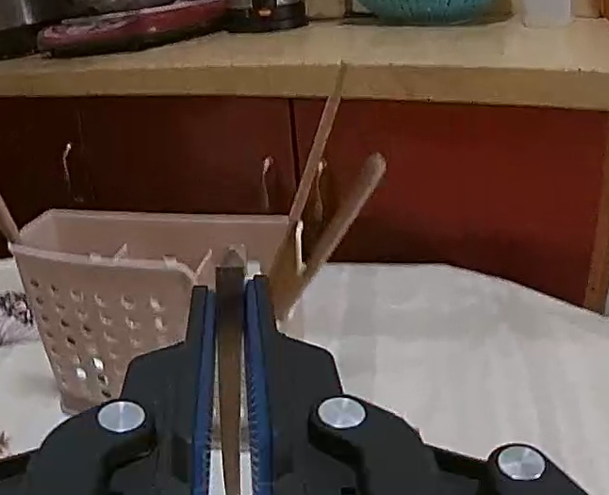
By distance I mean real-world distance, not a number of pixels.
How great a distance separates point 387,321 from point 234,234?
20.0cm

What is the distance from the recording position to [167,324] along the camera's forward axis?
0.333 m

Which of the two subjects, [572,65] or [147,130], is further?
[147,130]

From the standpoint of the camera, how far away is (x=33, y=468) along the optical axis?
6.9cm

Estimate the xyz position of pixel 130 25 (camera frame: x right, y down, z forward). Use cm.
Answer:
(-28.1, -35.9, 86.4)

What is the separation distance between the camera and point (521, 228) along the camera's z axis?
2.023 ft

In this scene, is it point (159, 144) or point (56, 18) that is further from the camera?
point (56, 18)

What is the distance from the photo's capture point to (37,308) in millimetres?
361

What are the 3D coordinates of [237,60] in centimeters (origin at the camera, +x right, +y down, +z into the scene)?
(-8.3, -23.4, 69.8)

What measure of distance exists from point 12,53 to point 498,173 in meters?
1.005

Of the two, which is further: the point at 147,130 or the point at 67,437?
the point at 147,130

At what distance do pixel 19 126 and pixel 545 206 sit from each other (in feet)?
2.701

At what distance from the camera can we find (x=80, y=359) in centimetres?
37.0

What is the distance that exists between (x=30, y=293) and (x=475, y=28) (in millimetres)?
730

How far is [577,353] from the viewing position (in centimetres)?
42.9

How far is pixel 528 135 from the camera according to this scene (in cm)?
56.4

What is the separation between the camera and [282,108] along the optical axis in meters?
0.672
